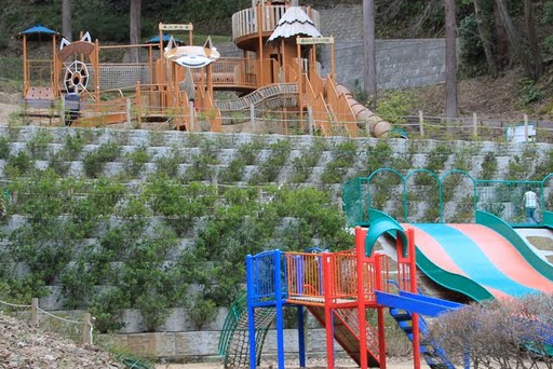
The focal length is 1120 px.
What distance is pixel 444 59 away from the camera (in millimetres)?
46638

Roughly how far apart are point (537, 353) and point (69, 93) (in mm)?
23050

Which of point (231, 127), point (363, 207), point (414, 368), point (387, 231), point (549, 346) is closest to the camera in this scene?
point (549, 346)

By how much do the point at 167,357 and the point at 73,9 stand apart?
3840 centimetres

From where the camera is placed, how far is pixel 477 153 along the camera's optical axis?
27.5 meters

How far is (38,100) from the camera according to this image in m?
28.2

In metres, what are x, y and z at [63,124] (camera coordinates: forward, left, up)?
(26.94, 5.04, 1.42)

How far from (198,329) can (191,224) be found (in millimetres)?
2278

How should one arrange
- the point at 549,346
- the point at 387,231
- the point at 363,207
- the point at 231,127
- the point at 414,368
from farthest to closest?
the point at 231,127 → the point at 363,207 → the point at 387,231 → the point at 414,368 → the point at 549,346

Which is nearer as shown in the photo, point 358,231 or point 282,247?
point 358,231

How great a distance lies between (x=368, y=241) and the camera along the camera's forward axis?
18.6m

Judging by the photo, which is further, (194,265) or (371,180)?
(371,180)

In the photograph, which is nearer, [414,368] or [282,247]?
[414,368]

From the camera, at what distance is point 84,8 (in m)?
54.3

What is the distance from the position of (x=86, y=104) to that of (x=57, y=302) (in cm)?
1132

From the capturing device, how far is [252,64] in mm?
35703

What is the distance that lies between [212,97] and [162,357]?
1482cm

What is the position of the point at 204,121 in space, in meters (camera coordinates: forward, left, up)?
(28.97, 1.84, 1.62)

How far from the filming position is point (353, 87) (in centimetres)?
4579

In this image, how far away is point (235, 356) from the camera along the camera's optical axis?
17.7m

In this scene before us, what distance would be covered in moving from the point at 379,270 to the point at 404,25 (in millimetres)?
36673

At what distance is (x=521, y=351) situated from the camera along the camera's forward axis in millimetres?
9554

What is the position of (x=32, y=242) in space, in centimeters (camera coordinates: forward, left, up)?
(1957, 418, -99)
